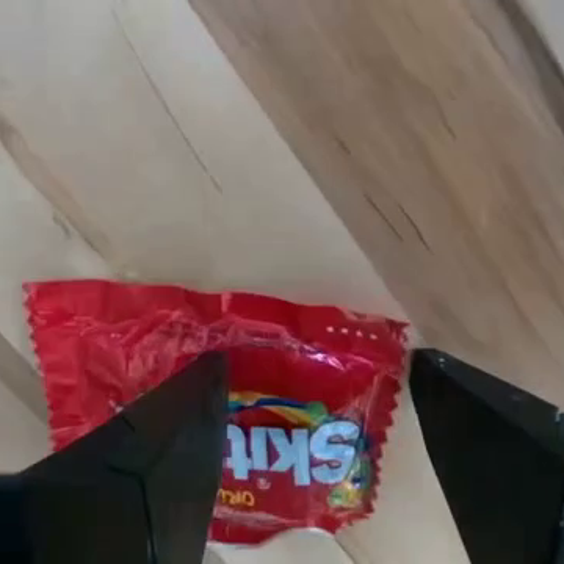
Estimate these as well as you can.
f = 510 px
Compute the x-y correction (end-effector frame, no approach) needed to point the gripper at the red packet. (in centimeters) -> left: 0.4 centimetres and up: 0.6 centimetres
